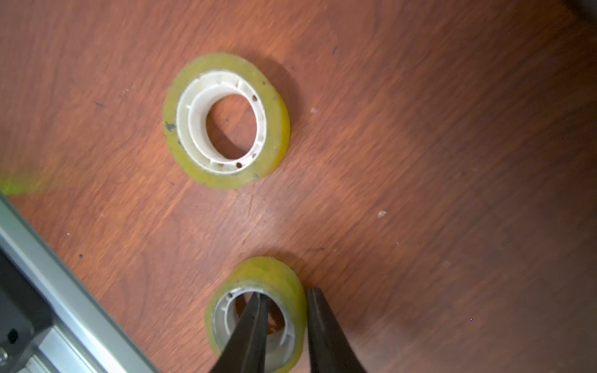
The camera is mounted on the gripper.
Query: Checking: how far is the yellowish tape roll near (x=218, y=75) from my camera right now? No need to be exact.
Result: 8 cm.
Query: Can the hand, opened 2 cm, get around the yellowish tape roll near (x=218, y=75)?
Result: Nope.
